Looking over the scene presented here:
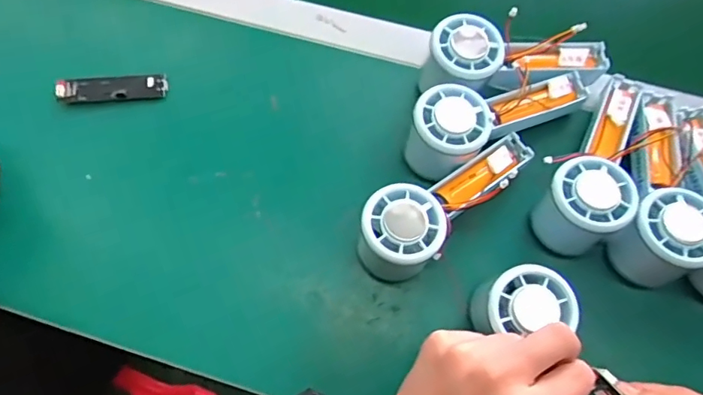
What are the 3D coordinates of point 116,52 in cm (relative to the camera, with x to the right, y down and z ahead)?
(-21.5, -13.2, 47.0)

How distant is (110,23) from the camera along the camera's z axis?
47.6 centimetres

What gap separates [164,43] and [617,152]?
0.396 meters

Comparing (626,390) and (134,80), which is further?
(134,80)

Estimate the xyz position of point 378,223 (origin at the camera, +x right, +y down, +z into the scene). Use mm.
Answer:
(19, 18, 353)

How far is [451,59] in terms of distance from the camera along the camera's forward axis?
1.301ft

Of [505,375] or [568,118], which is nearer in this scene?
[505,375]

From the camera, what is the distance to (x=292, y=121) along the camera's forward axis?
1.482 ft

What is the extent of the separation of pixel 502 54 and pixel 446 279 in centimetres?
18.0

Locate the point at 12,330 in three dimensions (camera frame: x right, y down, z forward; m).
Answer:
(-0.293, 0.115, 0.446)

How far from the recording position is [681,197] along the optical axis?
360 mm

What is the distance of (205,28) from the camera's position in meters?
0.472

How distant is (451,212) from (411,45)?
0.166 m

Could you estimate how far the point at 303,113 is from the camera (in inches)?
17.79

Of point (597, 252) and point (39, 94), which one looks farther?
point (39, 94)

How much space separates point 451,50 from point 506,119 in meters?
0.072

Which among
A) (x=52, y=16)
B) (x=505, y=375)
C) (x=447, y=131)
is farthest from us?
(x=52, y=16)

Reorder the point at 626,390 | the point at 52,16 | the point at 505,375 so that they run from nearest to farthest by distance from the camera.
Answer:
the point at 505,375, the point at 626,390, the point at 52,16

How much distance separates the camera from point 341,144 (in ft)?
1.468

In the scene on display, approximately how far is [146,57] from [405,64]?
0.234 meters

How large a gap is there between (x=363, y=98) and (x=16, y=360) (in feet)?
1.259

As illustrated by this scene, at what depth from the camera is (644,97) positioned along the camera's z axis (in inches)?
16.53

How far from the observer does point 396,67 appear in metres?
0.448
